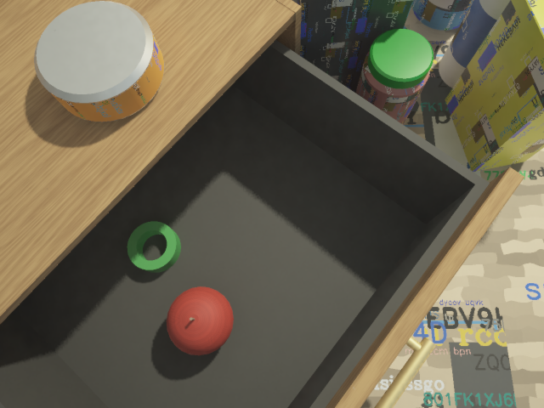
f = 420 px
The distance from the camera to the jar @ 395,71 comes out to 14.1 inches.
The distance from the camera to the spot at 206,74 is 12.6 inches.
Of the pair the spot at 444,241 and the spot at 270,302, the one farther out is the spot at 270,302.
The distance between the lens and the can @ 99,61 is 11.2 inches.
From where the picture was taken, the spot at 165,203 is about 18.3 inches away.
In the comparison between the spot at 116,152 and the spot at 299,58, the closer to the camera is the spot at 116,152.
By my estimate, the spot at 184,117 is 12.2 inches from the camera.
